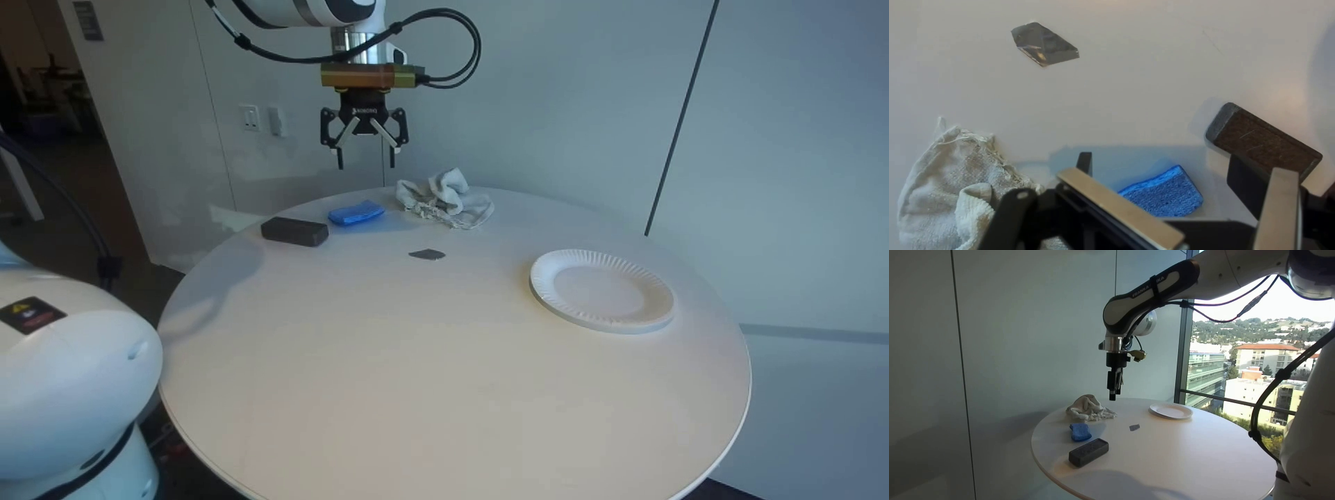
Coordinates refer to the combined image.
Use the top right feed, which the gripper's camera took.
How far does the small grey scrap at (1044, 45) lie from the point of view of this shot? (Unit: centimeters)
28.6 cm
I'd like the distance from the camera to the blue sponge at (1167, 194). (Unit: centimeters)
32.4 cm
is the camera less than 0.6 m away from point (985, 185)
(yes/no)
yes
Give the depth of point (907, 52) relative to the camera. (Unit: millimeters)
292 mm
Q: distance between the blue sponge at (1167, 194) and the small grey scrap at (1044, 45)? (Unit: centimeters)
23.3 cm
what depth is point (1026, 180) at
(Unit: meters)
0.328 m
